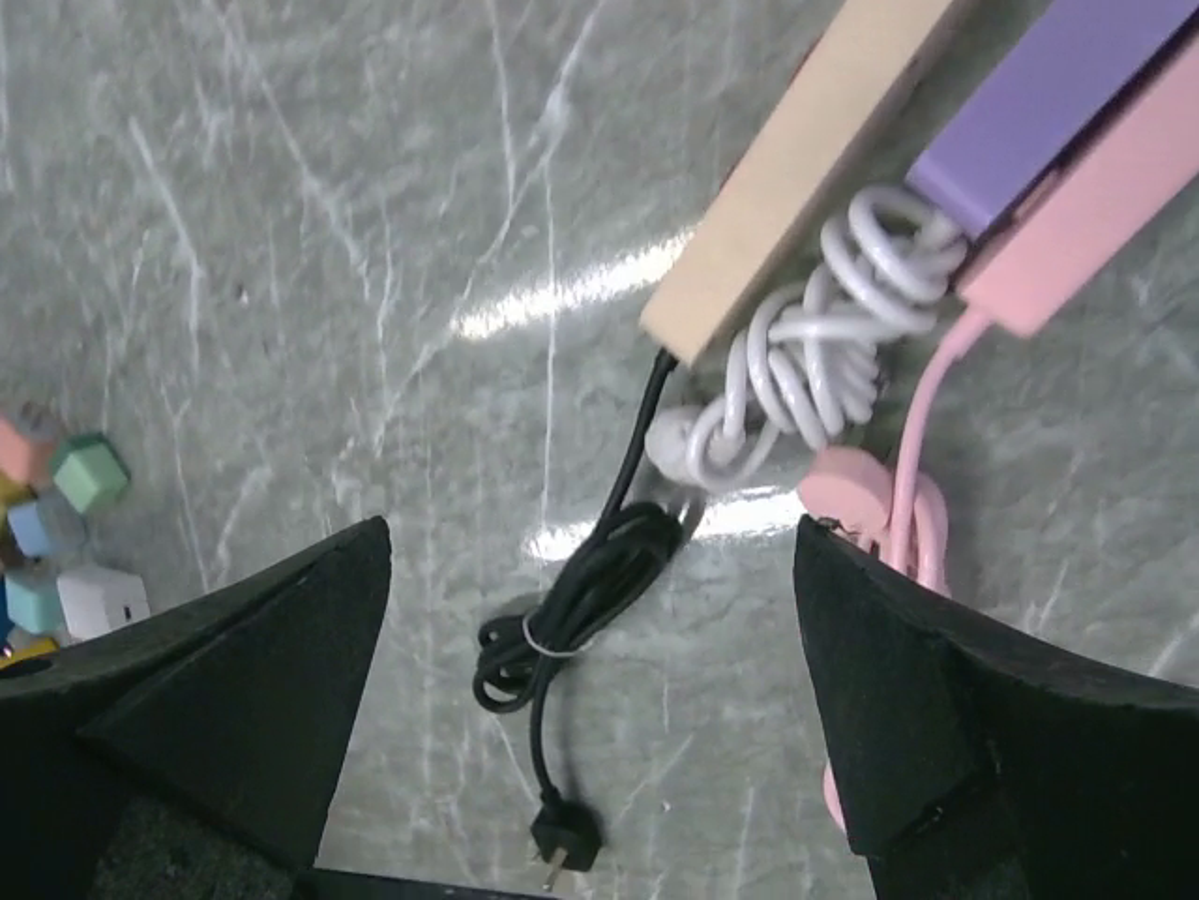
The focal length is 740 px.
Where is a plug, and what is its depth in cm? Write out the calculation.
Pixel: (568, 839)
Edge pixels: (538, 849), (600, 834)
Apparent span = sqrt((600 - 538)**2 + (849 - 834)**2) = 64 px
Real span ~ 3.7 cm
Depth = focal length * real span / apparent span = 740 * 3.7 / 64 = 42.8 cm
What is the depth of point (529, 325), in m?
0.362
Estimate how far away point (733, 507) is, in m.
0.342
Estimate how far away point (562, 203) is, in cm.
33.7
